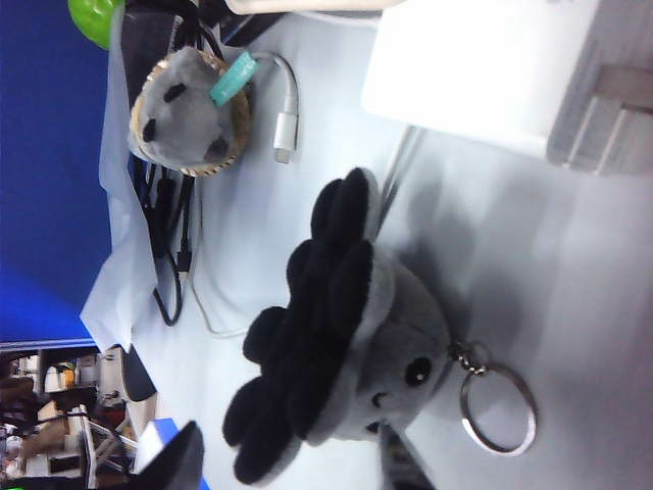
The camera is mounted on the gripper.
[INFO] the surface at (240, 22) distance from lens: 27 centimetres
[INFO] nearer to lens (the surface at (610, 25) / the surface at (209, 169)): the surface at (610, 25)
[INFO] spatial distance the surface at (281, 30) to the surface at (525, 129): 20 centimetres
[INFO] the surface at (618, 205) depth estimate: 11 centimetres
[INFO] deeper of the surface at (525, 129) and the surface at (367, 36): the surface at (367, 36)
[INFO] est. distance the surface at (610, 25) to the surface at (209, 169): 25 centimetres
